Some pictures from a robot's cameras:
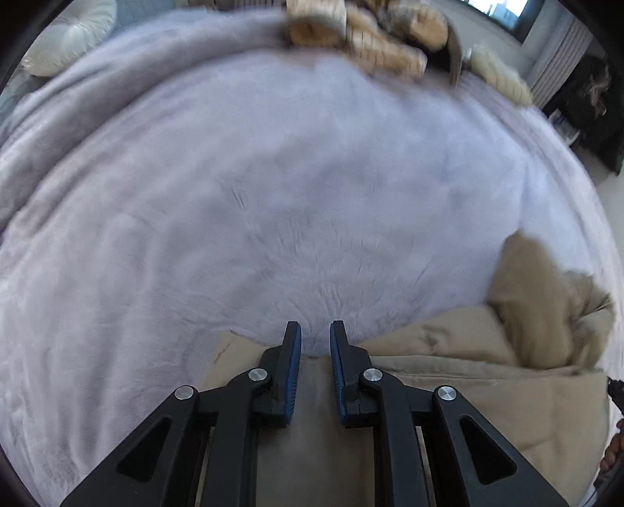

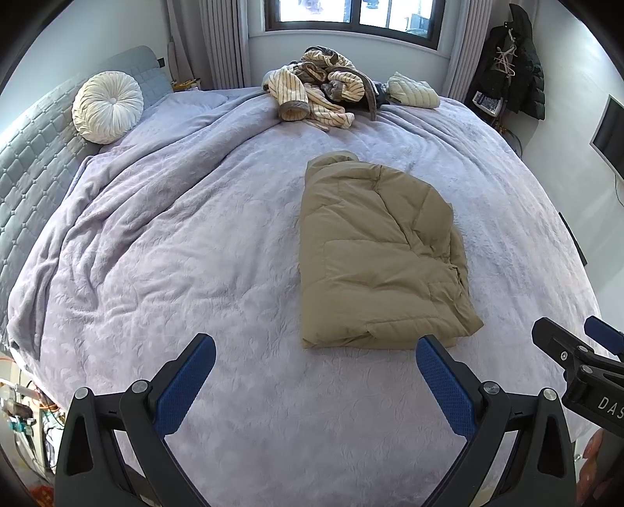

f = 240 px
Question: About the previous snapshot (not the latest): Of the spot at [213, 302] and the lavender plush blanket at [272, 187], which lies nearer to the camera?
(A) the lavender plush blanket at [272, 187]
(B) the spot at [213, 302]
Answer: B

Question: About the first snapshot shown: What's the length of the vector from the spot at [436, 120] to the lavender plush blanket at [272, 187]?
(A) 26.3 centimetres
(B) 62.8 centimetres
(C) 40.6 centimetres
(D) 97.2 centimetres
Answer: A

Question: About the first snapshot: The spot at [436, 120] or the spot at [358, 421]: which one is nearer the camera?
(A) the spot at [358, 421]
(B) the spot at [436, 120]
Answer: A

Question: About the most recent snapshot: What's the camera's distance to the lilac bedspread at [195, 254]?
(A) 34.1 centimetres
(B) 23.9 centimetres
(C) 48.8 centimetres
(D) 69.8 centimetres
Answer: A

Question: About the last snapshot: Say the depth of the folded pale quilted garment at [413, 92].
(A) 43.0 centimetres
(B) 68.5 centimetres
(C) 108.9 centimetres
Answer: B

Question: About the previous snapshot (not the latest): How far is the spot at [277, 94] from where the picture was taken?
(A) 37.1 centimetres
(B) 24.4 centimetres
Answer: B

